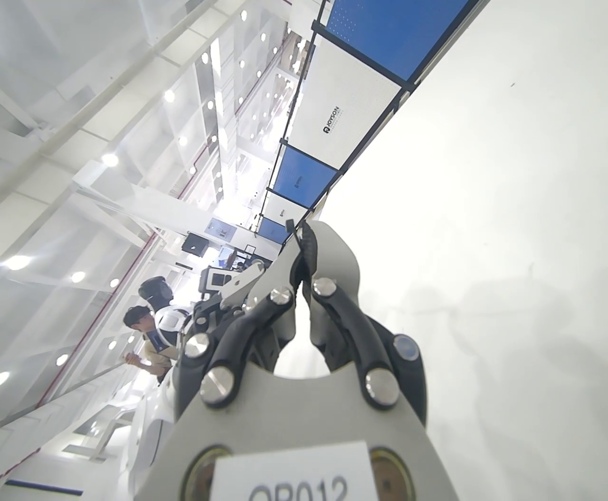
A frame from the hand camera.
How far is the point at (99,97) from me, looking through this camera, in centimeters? 500.1 centimeters
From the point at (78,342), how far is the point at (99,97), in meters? 7.234 meters
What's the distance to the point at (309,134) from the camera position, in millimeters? 2747 millimeters
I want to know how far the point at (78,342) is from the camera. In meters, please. 6.601 meters
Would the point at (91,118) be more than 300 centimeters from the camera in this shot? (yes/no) yes
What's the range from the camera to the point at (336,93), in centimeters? 225.4 centimeters
